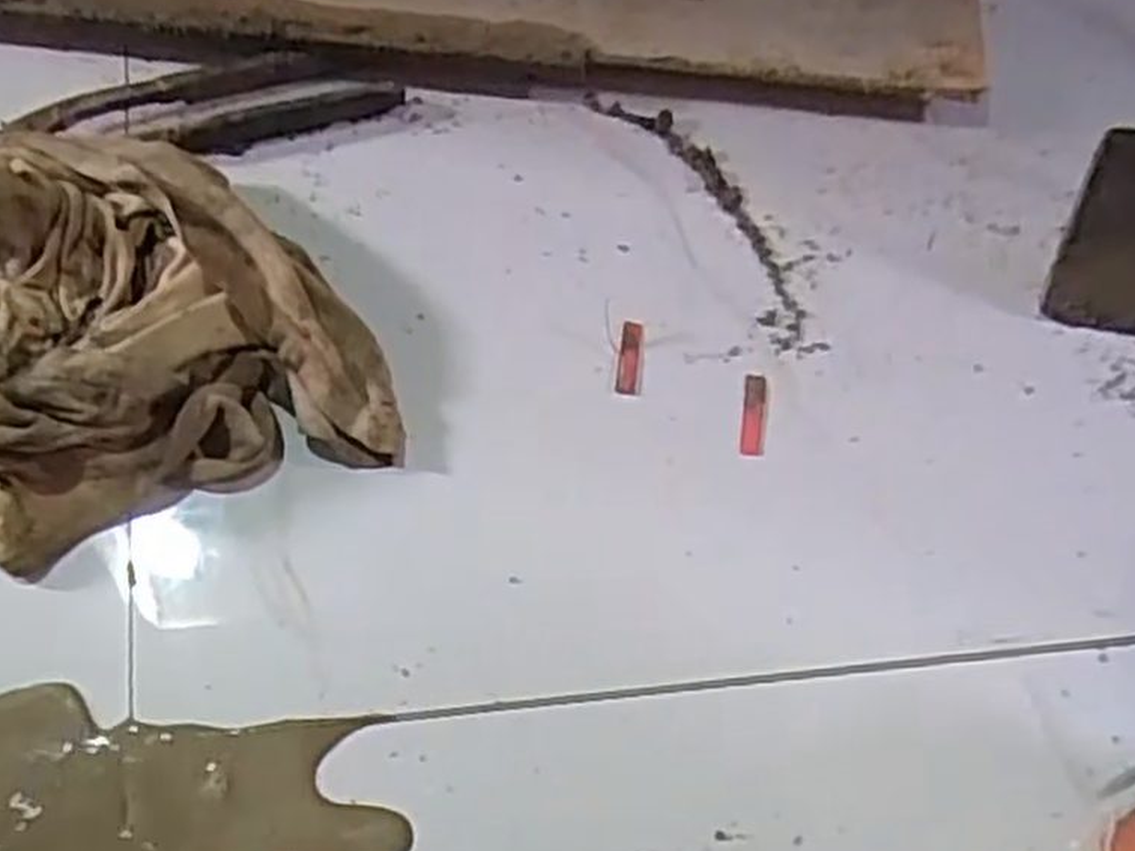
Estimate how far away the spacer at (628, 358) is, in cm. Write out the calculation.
Edge pixels: (633, 321), (626, 395)
Actual size ≈ 3.6 cm
Apparent size = √((633 - 626)² + (395 - 321)²) = 74 px
Focal length ≈ 1140 px
Distance = focal length · actual size / apparent size = 1140 · 3.6 / 74 = 55.5 cm
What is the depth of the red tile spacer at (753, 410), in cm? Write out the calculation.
Edge pixels: (757, 373), (750, 457)
Actual size ≈ 4.0 cm
Apparent size = √((757 - 750)² + (457 - 373)²) = 84 px
Distance = focal length · actual size / apparent size = 1140 · 4.0 / 84 = 54.3 cm
